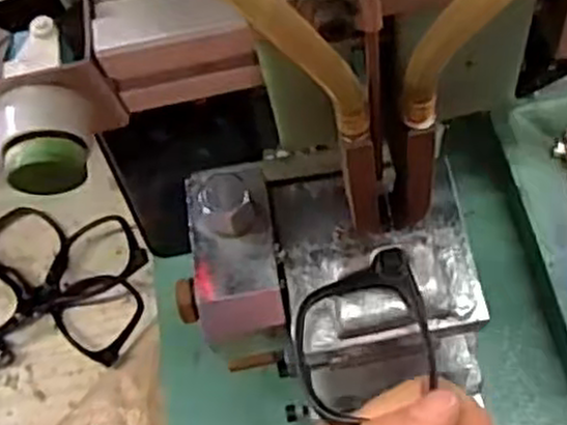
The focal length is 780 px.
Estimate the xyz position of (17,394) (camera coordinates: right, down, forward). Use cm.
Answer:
(-15.3, 10.5, 47.6)

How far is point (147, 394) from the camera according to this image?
453 mm

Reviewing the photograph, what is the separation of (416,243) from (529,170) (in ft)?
0.55

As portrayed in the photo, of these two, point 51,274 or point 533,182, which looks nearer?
point 533,182

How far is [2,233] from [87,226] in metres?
0.05

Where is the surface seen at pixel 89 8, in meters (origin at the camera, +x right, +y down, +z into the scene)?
(-0.048, -0.051, 0.199)

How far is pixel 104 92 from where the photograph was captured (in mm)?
198

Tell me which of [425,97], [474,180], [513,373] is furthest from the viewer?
[474,180]

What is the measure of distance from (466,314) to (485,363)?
0.14 m

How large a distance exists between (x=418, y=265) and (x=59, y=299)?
0.929 feet

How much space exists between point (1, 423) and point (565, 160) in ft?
1.16

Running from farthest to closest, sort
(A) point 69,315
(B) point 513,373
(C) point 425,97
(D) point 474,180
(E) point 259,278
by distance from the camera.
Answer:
1. (A) point 69,315
2. (D) point 474,180
3. (B) point 513,373
4. (E) point 259,278
5. (C) point 425,97

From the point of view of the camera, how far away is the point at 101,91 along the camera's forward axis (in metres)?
0.20

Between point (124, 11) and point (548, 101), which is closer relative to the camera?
point (124, 11)

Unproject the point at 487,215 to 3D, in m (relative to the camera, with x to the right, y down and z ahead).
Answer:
(0.117, 0.002, 0.439)

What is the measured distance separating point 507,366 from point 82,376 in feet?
0.81

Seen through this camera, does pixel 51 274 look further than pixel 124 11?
Yes

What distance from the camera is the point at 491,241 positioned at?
0.43 m

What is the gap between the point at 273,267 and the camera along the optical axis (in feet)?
0.95

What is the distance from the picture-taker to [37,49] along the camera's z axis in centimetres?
20.5

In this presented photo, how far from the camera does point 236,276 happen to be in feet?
0.95

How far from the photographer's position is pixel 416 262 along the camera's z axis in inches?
11.08

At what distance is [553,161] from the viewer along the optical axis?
1.400 feet
